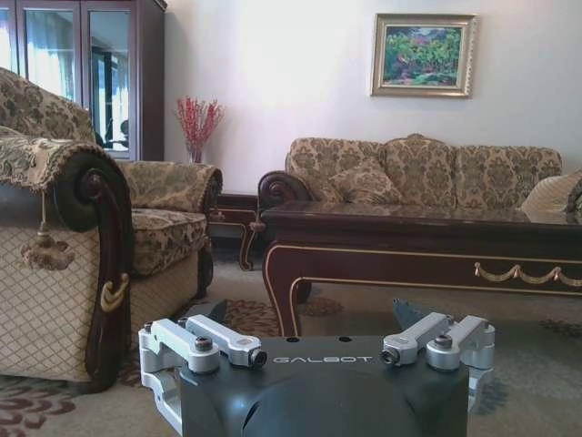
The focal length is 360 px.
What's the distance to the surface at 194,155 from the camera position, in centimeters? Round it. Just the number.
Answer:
296
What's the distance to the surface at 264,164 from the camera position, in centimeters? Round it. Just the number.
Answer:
311
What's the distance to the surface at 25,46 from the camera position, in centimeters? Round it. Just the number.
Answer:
277
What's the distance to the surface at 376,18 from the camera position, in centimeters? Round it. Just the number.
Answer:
289
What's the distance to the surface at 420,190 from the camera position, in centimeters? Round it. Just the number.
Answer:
268
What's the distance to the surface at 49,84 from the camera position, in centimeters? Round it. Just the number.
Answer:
279
